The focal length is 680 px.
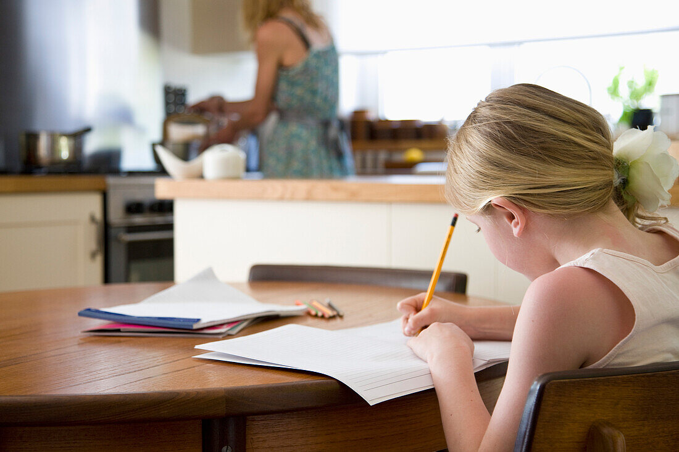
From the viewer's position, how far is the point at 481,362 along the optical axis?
804 millimetres

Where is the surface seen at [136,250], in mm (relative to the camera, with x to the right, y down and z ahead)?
(-939, 111, 3139)

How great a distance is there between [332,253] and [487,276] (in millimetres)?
488

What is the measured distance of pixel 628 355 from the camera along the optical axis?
0.71m

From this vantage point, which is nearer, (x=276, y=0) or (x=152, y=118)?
(x=276, y=0)

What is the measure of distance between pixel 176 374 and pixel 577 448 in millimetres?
408

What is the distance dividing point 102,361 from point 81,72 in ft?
10.6

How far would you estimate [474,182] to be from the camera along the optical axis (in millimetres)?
795

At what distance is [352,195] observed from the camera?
6.42 feet

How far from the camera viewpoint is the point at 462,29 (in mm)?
6402

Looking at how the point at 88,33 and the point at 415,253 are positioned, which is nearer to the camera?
the point at 415,253

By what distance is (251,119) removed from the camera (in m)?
2.44

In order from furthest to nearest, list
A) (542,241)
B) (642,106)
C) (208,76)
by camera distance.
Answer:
(642,106) > (208,76) > (542,241)

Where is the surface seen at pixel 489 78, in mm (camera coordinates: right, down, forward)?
(1562, -1533, 7043)

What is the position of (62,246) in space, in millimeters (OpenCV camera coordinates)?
(-1198, 91, 2934)

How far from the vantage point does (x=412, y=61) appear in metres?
7.37

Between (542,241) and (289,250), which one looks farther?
(289,250)

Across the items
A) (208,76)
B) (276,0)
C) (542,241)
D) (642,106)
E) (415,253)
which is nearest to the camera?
(542,241)

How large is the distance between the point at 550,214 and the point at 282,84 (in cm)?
180

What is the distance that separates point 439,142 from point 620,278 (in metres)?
5.90

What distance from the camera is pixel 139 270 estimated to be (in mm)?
3141

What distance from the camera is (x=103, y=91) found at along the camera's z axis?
3.77 metres

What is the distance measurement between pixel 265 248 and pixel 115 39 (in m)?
2.31
